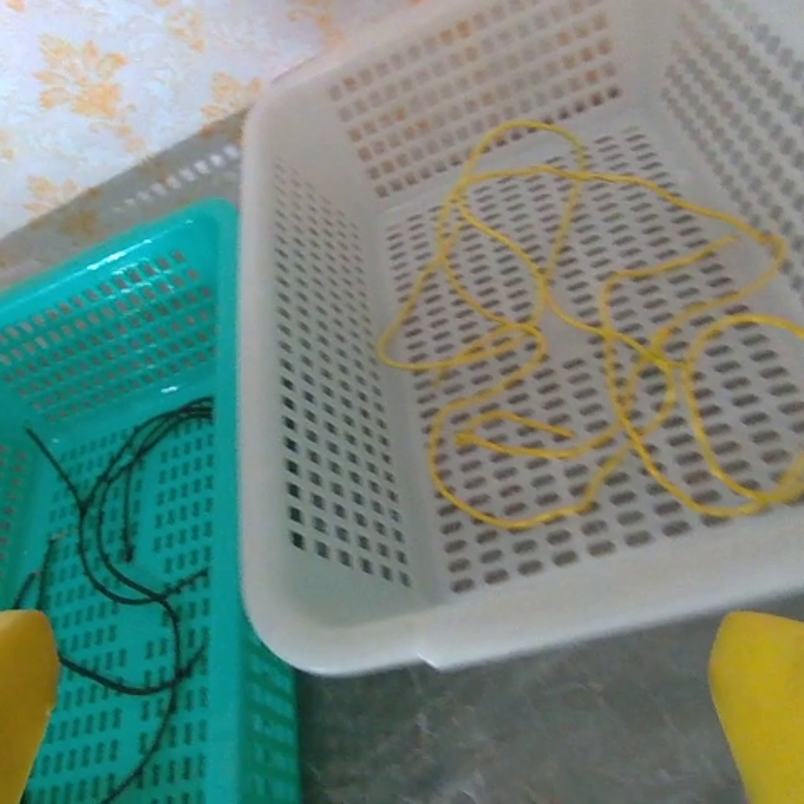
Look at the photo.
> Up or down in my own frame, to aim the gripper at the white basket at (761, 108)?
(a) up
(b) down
(a) up
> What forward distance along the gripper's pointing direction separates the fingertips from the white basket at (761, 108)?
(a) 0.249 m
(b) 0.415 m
(a) 0.249 m
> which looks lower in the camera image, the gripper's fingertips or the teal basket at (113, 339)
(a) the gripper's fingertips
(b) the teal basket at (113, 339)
(a) the gripper's fingertips
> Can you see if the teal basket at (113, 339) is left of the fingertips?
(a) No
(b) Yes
(b) Yes
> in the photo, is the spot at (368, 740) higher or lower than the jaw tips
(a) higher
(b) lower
(b) lower
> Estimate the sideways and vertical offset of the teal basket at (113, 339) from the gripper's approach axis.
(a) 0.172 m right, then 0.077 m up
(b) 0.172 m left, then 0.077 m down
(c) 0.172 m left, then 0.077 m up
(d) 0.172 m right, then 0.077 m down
(b) 0.172 m left, then 0.077 m down
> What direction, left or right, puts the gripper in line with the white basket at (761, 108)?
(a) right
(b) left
(a) right
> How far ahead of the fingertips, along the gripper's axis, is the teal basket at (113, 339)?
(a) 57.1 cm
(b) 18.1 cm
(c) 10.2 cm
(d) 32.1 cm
(d) 32.1 cm
